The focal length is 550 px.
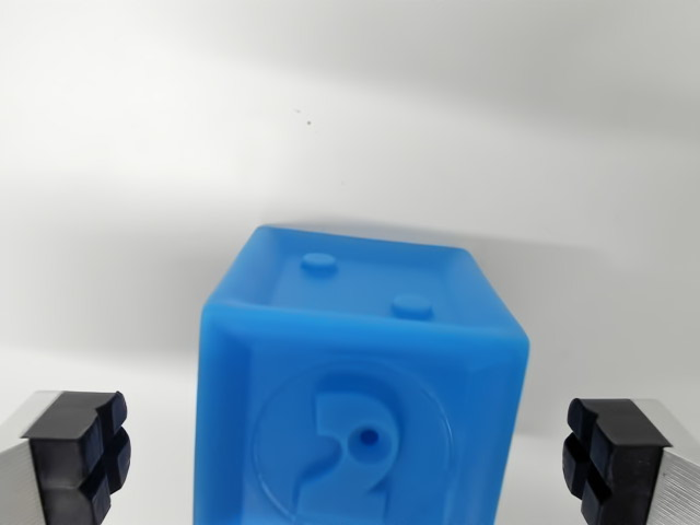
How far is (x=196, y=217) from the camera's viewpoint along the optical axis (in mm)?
137

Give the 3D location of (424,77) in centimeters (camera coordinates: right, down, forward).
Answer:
(1.5, -4.3, 12.7)

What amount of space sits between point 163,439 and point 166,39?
4.10 inches

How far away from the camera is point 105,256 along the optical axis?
140 millimetres

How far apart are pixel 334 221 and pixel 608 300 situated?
0.073m

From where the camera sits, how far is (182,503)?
0.530 ft

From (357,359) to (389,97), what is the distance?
6.6 cm

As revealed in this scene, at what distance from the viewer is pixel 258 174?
134 mm

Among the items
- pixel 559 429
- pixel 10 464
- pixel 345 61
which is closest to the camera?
pixel 10 464

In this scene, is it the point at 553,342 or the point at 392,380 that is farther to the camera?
the point at 553,342

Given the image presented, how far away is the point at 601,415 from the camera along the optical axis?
0.354 feet

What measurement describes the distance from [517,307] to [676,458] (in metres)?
0.055

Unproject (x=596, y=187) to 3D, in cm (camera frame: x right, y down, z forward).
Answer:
(5.7, -1.9, 13.4)

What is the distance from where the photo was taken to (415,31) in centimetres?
12.5

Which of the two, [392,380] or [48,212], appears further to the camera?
[48,212]

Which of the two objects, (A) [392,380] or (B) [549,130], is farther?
(B) [549,130]

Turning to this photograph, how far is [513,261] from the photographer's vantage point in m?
0.140

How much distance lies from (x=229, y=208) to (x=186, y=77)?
0.031 m

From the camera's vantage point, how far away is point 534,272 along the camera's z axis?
14.1 cm

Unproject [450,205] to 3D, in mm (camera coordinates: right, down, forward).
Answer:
(22, -15, 136)

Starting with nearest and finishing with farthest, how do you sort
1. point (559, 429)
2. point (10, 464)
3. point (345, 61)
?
point (10, 464) < point (345, 61) < point (559, 429)

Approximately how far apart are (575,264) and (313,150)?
71 mm

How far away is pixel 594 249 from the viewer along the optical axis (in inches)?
5.47
